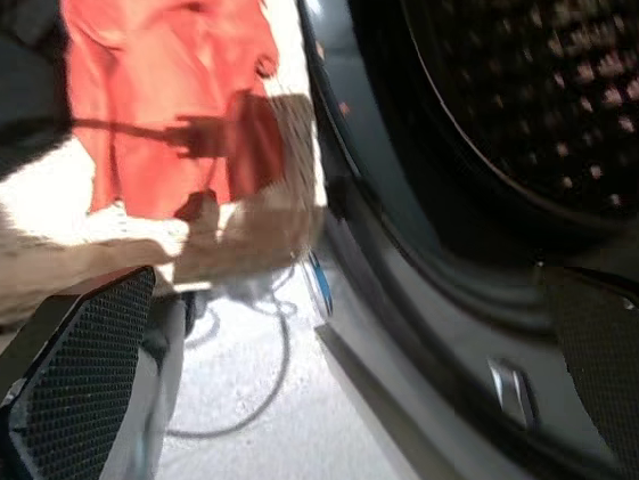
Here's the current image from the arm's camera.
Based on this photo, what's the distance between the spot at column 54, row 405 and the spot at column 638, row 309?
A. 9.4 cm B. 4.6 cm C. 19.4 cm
A

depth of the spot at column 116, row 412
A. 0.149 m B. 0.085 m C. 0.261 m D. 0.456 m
B

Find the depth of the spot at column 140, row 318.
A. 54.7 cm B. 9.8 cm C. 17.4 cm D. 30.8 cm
B

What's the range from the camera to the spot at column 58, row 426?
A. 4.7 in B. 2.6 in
B

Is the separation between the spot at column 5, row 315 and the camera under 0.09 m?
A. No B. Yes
A

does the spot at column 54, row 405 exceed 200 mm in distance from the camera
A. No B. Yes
A

